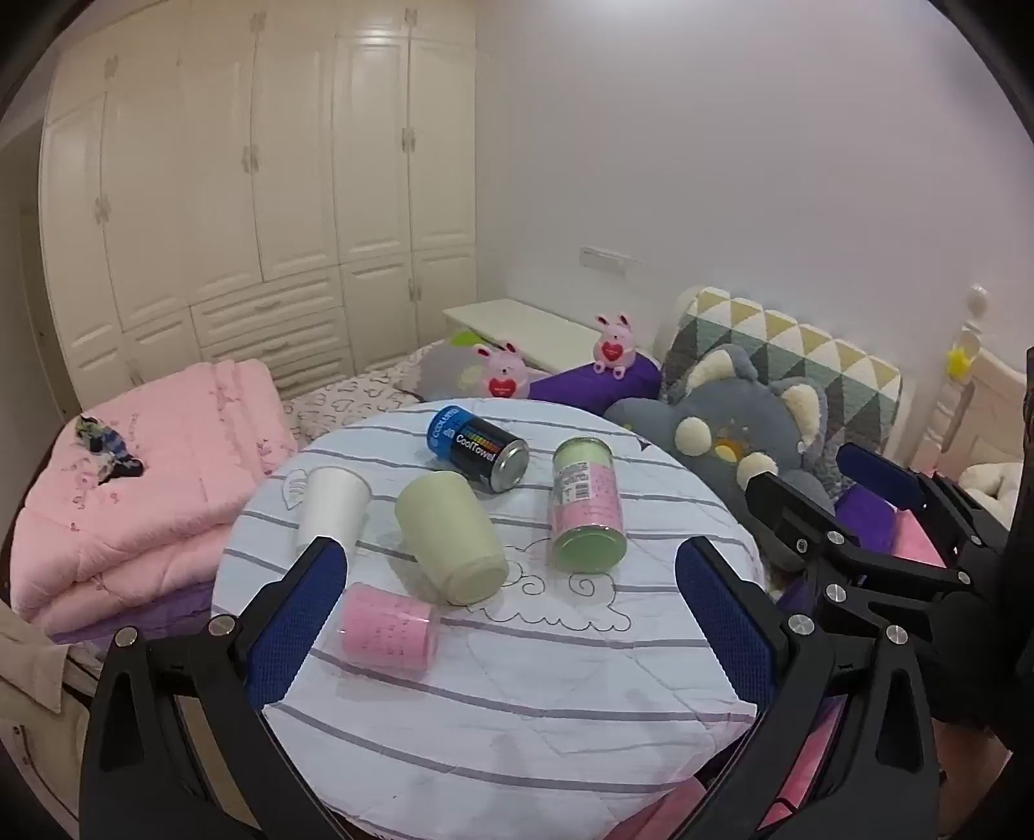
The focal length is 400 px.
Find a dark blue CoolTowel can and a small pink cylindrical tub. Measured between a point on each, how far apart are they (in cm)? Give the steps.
Dark blue CoolTowel can: pixel (476, 448), depth ≈ 42.5 cm
Small pink cylindrical tub: pixel (387, 630), depth ≈ 24.0 cm
Difference across the image ≈ 12.7 cm
Depth difference = 42.5 − 24.0 = 18.5 cm
Straight-line distance = √(difference across the image² + depth difference²) = √(12.7² + 18.5²) = 22.4 cm
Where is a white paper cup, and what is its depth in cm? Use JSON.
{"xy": [331, 508], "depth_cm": 33.7}
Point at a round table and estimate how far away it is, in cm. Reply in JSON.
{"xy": [517, 742], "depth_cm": 21.0}
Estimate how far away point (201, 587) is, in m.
0.620
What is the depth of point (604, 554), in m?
0.328
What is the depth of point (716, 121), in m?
0.826
